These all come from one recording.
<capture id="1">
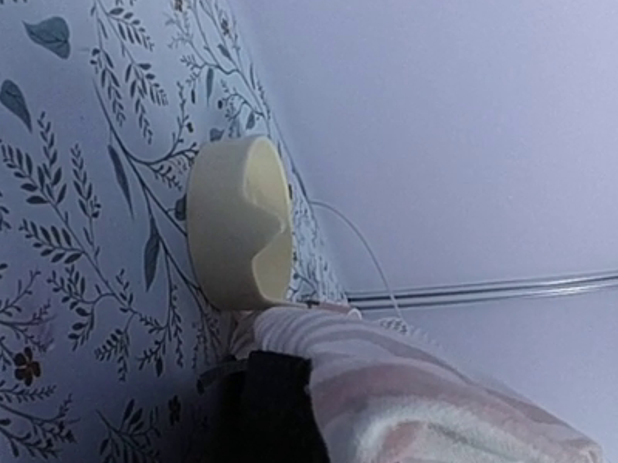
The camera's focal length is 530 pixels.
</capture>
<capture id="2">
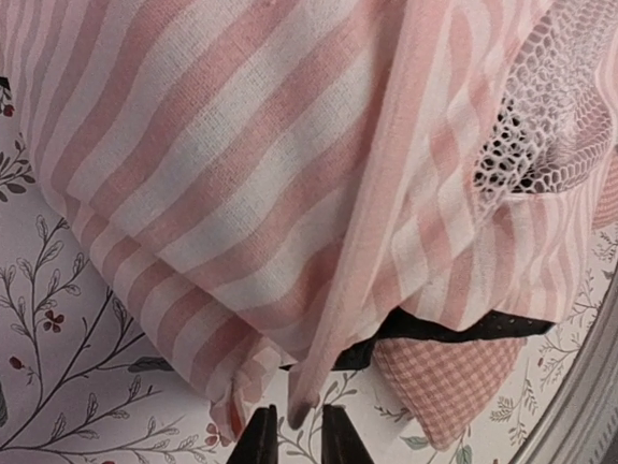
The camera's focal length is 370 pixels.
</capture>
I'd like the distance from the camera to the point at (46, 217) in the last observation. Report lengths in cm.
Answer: 16.3 centimeters
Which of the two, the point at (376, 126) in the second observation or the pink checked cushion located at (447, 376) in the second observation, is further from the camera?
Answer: the pink checked cushion located at (447, 376) in the second observation
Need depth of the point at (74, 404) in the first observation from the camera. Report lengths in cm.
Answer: 20.0 centimeters
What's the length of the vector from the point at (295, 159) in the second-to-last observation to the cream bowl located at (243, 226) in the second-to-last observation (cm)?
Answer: 37.1 centimeters
